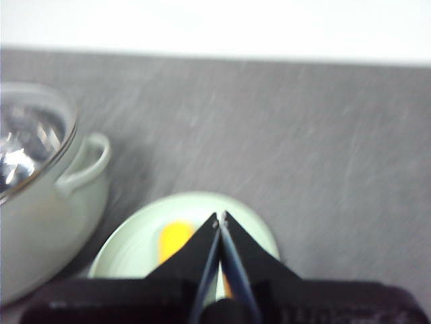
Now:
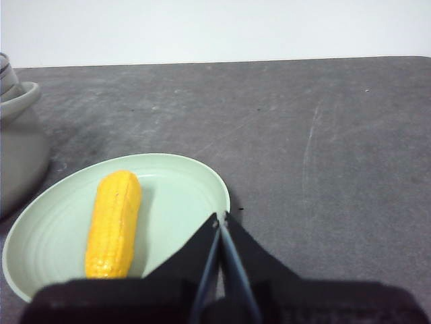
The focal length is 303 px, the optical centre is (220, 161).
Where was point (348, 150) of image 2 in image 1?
[384, 196]
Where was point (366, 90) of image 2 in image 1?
[404, 116]
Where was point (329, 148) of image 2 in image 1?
[366, 193]
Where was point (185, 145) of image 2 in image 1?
[228, 175]
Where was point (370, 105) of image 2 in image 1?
[407, 137]
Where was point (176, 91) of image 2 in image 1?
[212, 99]
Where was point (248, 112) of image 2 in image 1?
[286, 135]
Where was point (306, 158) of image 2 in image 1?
[344, 204]
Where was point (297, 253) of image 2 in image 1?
hidden
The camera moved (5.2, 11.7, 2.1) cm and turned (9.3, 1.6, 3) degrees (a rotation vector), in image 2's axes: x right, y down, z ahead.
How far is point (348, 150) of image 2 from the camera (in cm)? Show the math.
Match in image 1: (384, 196)
Lens distortion: small
Without the rotation = (384, 196) rotated by (-9.3, -1.6, -3) degrees = (381, 238)
Shift in y = 238 - 150 = 88 px
Pixels from centre = 238 - 161 = 77 px
Depth = (focal length × move down - pixels from centre × move ahead) / shift = (303 × 11.7 - 77 × 2.1) / 88 = (3545.1 - 161.7) / 88 = 3383.4 / 88 = 38.4 cm
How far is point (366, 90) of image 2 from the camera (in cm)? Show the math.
Match in image 1: (404, 116)
Lens distortion: small
Without the rotation = (404, 116) rotated by (-9.3, -1.6, -3) degrees = (389, 157)
Shift in y = 157 - 90 = 67 px
Pixels from centre = 157 - 161 = -4 px
Depth = (focal length × move down - pixels from centre × move ahead) / shift = (303 × 11.7 - (-4) × 2.1) / 67 = (3545.1 - (-8.4)) / 67 = 3553.5 / 67 = 53.0 cm
